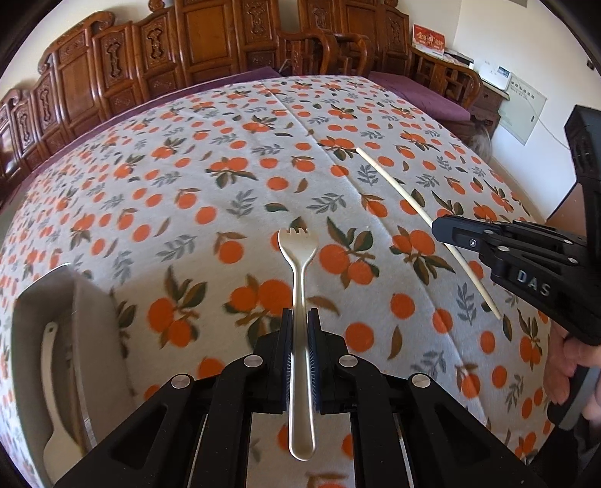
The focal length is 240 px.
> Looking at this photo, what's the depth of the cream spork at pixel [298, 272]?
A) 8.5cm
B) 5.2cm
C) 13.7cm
C
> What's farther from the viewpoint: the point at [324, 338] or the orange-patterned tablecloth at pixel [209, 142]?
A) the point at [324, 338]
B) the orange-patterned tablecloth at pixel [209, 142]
B
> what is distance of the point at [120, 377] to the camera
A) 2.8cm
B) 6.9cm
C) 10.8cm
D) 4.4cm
C
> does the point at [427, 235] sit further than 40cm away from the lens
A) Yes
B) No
B
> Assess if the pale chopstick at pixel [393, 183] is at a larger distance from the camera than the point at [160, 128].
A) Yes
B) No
B
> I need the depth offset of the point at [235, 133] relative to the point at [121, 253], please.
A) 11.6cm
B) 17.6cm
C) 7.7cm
A
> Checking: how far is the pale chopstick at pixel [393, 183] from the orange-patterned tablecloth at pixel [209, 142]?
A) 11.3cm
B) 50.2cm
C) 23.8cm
C
